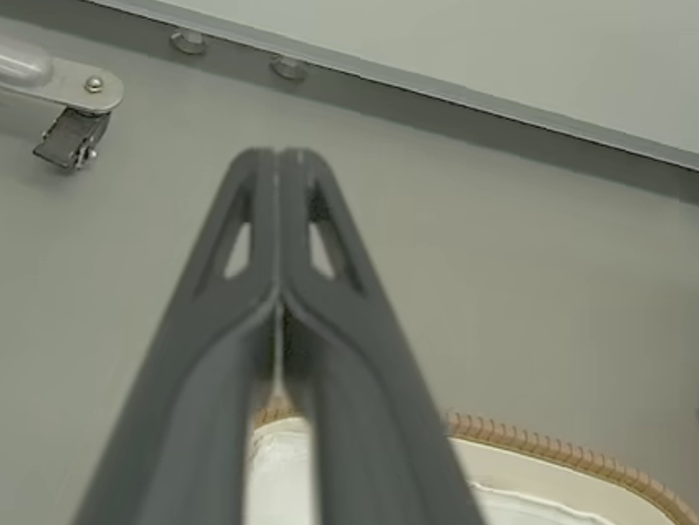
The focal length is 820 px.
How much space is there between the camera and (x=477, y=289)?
722 millimetres

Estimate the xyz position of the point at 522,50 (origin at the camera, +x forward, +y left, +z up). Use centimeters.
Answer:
(72.6, -15.6, 19.1)

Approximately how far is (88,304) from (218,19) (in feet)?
0.917

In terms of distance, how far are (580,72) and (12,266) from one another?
52.0 cm

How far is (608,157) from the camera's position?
0.907 m

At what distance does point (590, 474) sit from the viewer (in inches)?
18.73

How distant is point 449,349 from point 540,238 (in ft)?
0.599

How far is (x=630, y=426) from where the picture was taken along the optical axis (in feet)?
2.285

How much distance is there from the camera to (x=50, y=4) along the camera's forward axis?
729 millimetres

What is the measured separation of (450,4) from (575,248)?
0.879 ft

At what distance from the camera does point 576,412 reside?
2.242 ft

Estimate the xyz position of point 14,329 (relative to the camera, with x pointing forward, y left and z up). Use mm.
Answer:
(540, 227, -47)

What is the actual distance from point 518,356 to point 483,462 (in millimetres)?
235

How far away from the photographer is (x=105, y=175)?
64.2 cm

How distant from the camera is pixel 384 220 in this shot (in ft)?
2.389

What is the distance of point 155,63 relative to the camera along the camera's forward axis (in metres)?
0.737

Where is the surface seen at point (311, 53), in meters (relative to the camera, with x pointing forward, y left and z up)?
(0.720, 0.033, 0.190)

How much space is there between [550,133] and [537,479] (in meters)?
0.504
